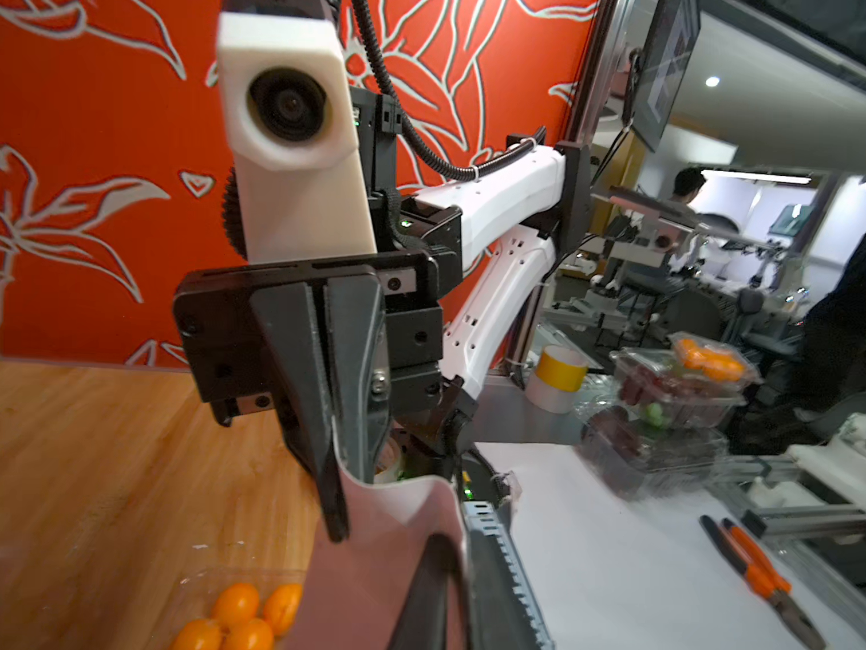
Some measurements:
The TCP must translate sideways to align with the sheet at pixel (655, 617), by 21.0 centimeters right.
